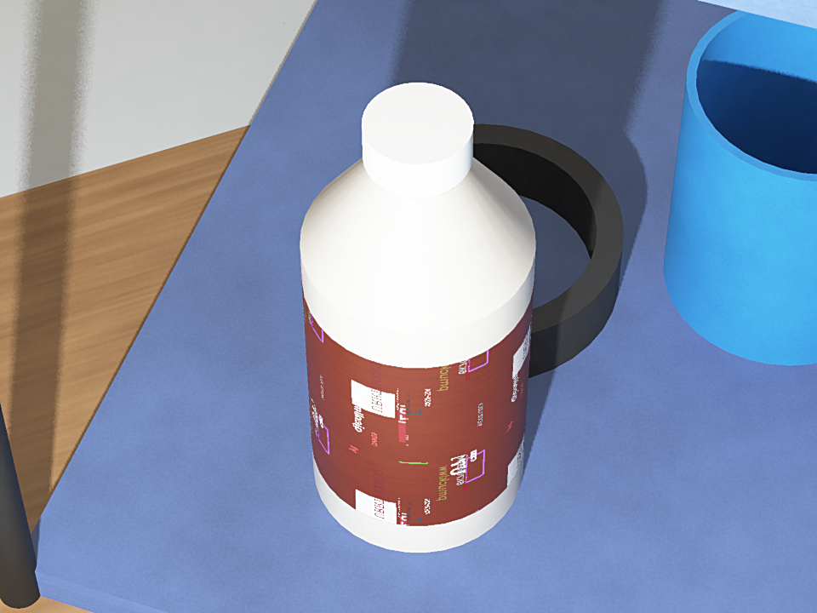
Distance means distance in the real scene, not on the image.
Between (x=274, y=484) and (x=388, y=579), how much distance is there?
0.167ft

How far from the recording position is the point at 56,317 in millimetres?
828

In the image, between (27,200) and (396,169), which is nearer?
(396,169)

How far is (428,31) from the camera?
89.3 centimetres

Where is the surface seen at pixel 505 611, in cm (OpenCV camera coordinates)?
(3.0, 9.3, 73.7)

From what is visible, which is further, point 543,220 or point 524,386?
point 543,220

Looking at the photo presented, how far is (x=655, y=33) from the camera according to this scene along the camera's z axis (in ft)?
2.925

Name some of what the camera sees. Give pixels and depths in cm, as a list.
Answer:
- bottle (418, 329): 66.3 cm

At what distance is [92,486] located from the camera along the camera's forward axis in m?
0.767

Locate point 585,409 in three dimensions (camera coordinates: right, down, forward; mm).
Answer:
(57, 34, 785)

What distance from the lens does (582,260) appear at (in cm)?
82.4

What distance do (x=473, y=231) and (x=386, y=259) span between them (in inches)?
0.99

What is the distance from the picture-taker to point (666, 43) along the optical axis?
888 millimetres

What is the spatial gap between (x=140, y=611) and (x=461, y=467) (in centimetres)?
11.1

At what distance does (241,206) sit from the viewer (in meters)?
0.840

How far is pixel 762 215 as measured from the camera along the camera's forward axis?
743 millimetres

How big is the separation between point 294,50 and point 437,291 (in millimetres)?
249

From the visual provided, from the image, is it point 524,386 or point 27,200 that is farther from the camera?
point 27,200
